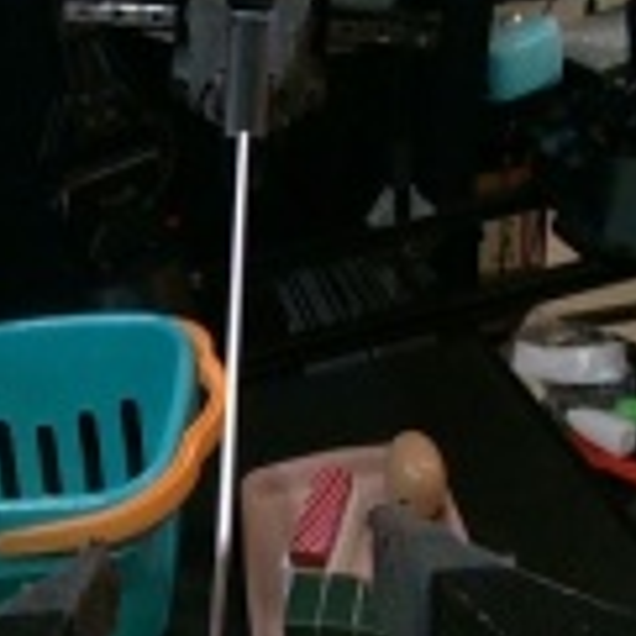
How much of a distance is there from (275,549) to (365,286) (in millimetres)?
396

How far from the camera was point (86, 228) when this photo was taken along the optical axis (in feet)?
2.155

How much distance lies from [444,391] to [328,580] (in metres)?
0.276

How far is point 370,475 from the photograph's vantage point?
633 millimetres

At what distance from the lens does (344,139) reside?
1.035 m

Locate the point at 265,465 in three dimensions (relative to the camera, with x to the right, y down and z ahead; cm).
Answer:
(-4.4, 9.1, 67.2)

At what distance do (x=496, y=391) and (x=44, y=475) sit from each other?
38.3 centimetres

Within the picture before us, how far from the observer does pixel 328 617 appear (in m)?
0.467

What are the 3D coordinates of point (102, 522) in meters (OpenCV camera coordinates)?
(-0.108, 0.077, 0.400)

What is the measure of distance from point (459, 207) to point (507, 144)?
151 millimetres

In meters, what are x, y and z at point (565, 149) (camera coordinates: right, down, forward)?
(0.269, -0.136, 0.957)

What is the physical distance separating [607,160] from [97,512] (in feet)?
2.123

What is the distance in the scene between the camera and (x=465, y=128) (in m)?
1.056

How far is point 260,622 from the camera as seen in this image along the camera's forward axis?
0.515 meters

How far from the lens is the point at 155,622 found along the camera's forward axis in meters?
0.485

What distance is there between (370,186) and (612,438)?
36.9cm

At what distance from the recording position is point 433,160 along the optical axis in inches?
41.95

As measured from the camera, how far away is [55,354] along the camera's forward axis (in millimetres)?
584
